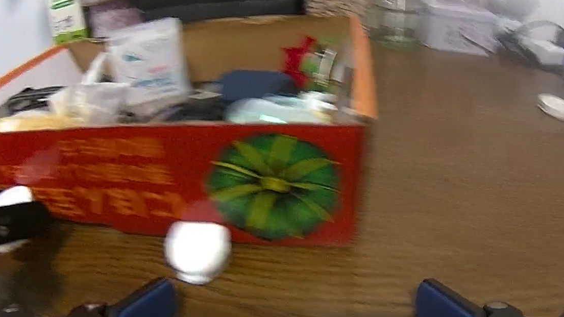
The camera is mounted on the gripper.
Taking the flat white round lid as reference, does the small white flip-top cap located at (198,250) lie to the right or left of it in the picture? left
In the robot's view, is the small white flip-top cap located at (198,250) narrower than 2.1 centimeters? No
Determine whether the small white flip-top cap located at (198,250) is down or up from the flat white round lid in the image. down
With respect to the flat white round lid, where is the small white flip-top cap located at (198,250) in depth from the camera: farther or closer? closer
